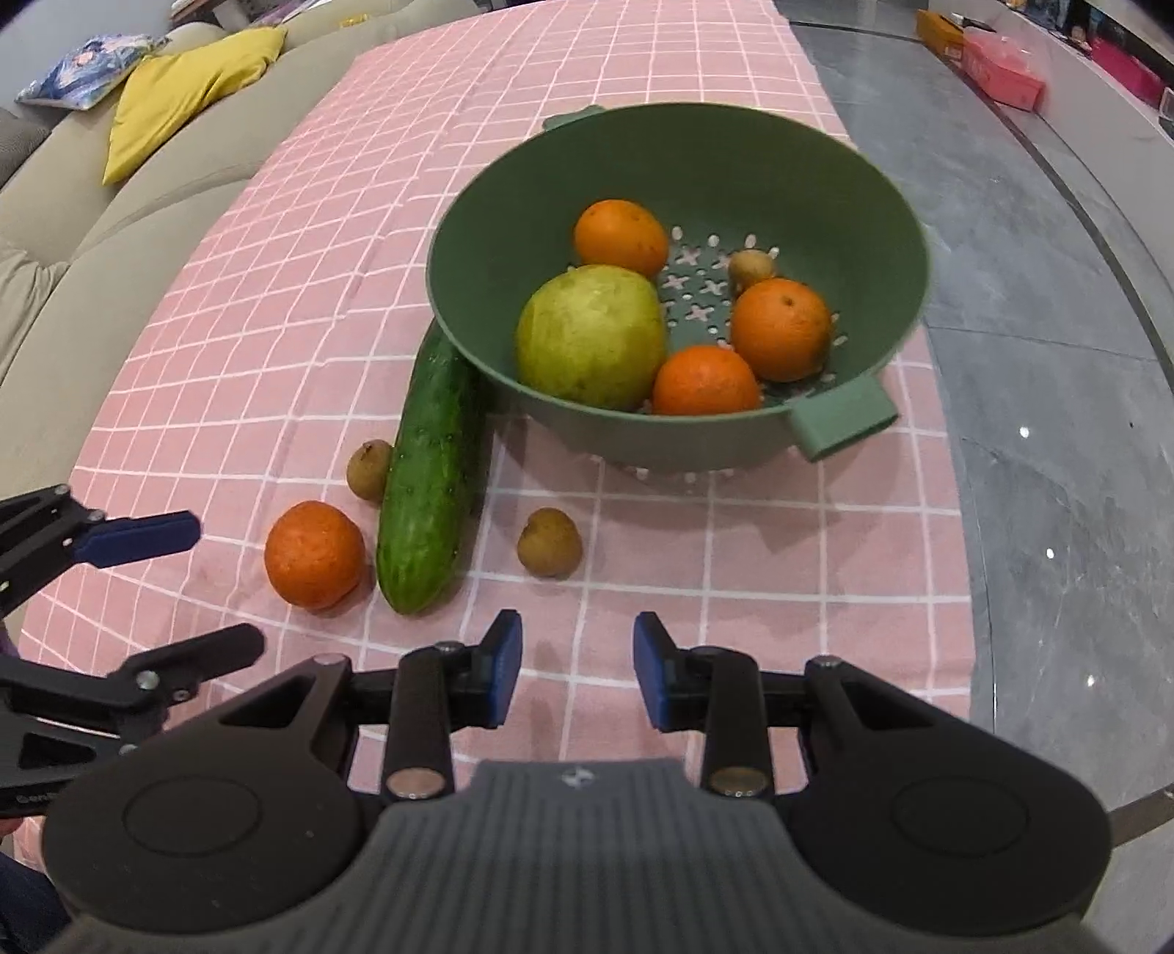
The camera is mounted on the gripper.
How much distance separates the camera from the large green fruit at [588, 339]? approximately 19.9 cm
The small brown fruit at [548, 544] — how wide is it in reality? approximately 2.4 cm
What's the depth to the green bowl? approximately 24.8 cm
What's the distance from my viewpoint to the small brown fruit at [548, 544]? approximately 20.7 cm
